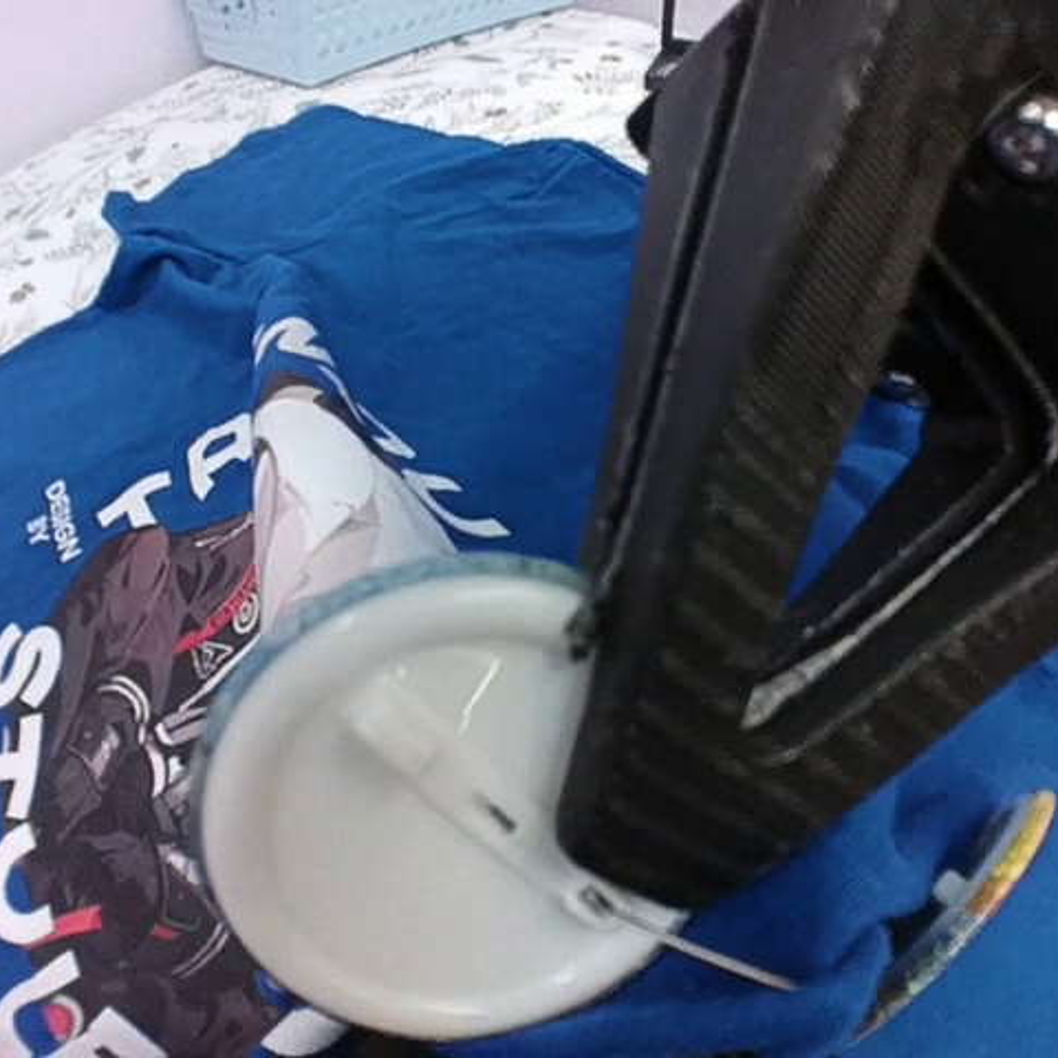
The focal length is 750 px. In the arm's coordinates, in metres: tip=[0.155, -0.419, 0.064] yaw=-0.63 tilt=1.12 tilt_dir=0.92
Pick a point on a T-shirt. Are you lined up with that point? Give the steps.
T-shirt: pixel (73, 633)
Spot straight below the gripper: (590, 899)
Offset right in the picture ≈ -0.145 m
Offset up in the picture ≈ 0.068 m
Picture right, in the arm's axes = (cos(yaw), sin(yaw)) = (cos(-0.63), sin(-0.63)) = (0.808, -0.589)
Picture up, in the arm's axes = (-sin(yaw), cos(yaw)) = (0.589, 0.808)
Move = offset right * picture right + offset up * picture up = -0.145 * (0.808, -0.589) + 0.068 * (0.589, 0.808) = (-0.077, 0.140) m
Goal = tip + move = (0.155, -0.419) + (-0.077, 0.140) = (0.078, -0.279) m
Length of the move = sqrt((-0.077)^2 + 0.140^2) = 0.160 m
Lined up (within 0.02 m)? 0.160 >= 0.02, so no
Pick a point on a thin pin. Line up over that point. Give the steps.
Thin pin: pixel (598, 902)
Spot straight below the gripper: (590, 899)
Offset right in the picture ≈ -0.001 m
Offset up in the picture ≈ -0.008 m
Picture right, in the arm's axes = (cos(yaw), sin(yaw)) = (cos(-0.63), sin(-0.63)) = (0.808, -0.589)
Picture up, in the arm's axes = (-sin(yaw), cos(yaw)) = (0.589, 0.808)
Move = offset right * picture right + offset up * picture up = -0.001 * (0.808, -0.589) + (-0.008) * (0.589, 0.808) = (-0.006, -0.006) m
Goal = tip + move = (0.155, -0.419) + (-0.006, -0.006) = (0.149, -0.425) m
Length of the move = sqrt((-0.006)^2 + (-0.006)^2) = 0.008 m
Lined up to begin with (within 0.02 m)? 0.008 < 0.02, so yes
